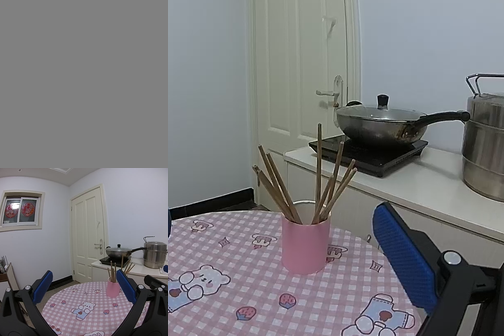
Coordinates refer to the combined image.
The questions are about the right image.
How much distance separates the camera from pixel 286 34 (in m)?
1.38

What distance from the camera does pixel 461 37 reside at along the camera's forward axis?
0.78m

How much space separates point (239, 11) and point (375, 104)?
129.2 centimetres

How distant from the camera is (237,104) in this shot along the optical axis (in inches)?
68.39

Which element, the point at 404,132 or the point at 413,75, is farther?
the point at 413,75

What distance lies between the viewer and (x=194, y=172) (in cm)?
162.2

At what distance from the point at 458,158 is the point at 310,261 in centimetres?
69.5

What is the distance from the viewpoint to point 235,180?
6.232ft

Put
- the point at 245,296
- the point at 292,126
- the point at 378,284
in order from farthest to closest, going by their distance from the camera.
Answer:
the point at 292,126
the point at 378,284
the point at 245,296

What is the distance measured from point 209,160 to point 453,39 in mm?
1695

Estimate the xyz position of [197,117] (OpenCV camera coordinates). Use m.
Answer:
(-0.939, -0.335, 1.531)

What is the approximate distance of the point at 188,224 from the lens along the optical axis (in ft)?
1.66

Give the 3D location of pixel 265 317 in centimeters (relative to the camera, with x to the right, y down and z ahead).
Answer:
(-8.7, 22.3, 31.8)

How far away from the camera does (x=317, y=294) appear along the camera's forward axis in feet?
1.24

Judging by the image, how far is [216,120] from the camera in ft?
5.40

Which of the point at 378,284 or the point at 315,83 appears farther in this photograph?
the point at 315,83

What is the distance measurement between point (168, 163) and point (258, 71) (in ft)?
3.01
